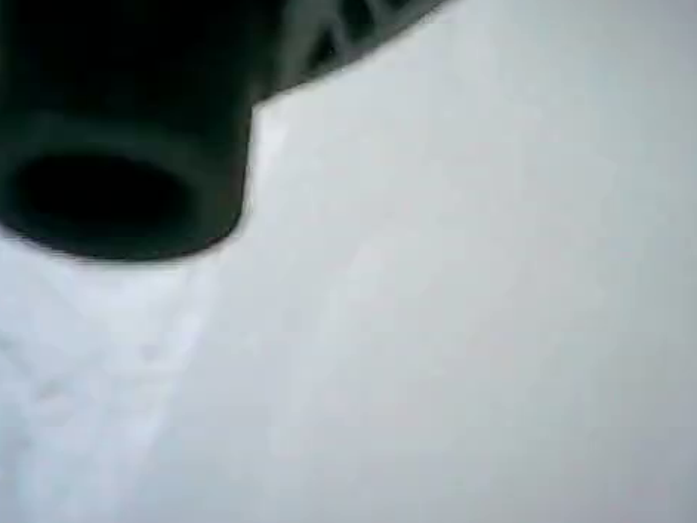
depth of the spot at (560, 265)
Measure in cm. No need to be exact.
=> 22
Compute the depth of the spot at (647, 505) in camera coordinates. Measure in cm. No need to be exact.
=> 24
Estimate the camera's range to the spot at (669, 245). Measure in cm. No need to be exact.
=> 22
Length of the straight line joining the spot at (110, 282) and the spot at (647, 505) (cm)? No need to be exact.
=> 21
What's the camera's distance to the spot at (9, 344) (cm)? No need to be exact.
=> 23
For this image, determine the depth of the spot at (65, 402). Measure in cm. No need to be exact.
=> 23
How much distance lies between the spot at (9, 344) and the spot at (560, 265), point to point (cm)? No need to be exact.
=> 18
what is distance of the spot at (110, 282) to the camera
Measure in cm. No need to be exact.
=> 22
